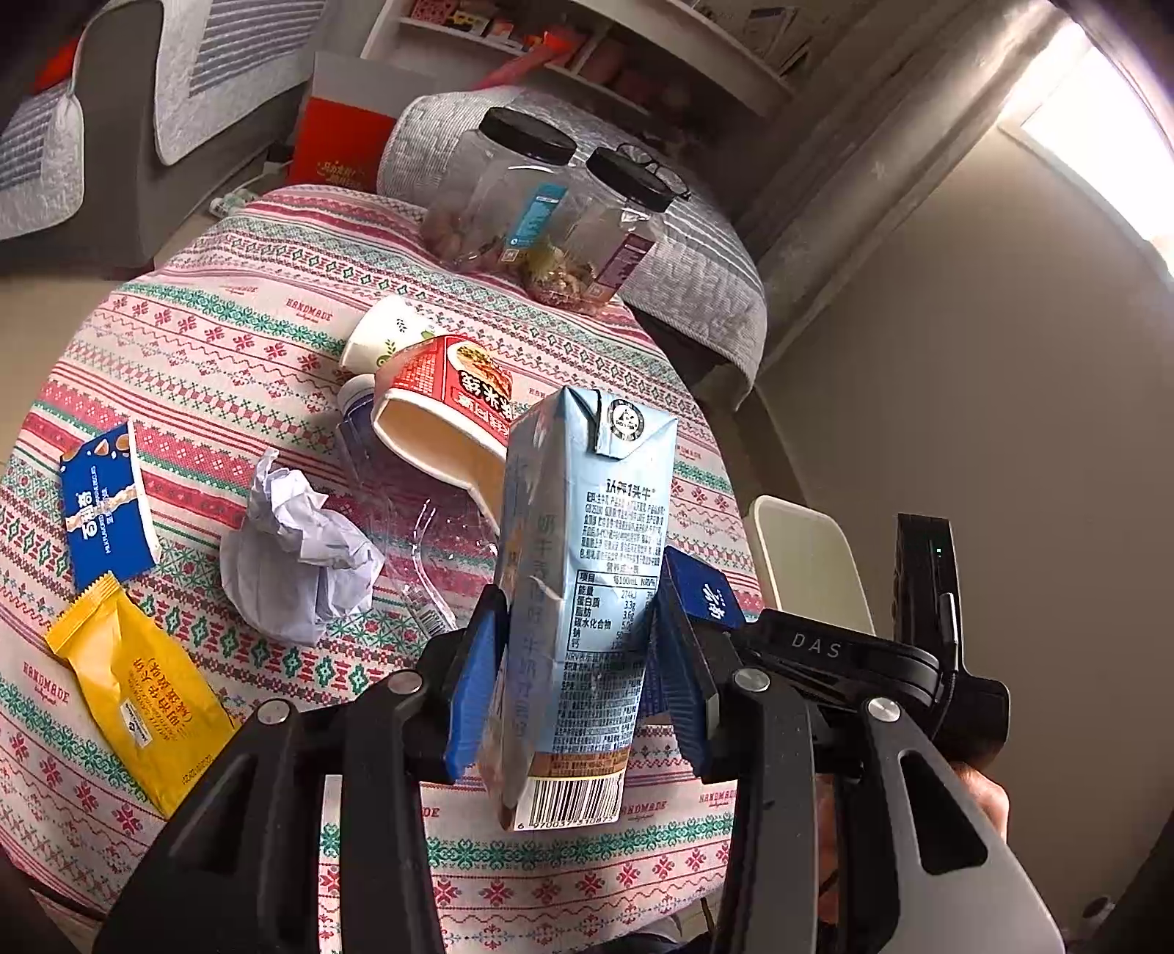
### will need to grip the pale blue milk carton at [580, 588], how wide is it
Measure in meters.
0.035 m

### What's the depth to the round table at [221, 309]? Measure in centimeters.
24.7 cm

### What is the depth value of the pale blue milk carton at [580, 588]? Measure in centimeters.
10.3 cm

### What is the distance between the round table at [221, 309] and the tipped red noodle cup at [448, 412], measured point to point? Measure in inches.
10.0 in

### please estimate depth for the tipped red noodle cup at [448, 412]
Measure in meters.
0.181 m

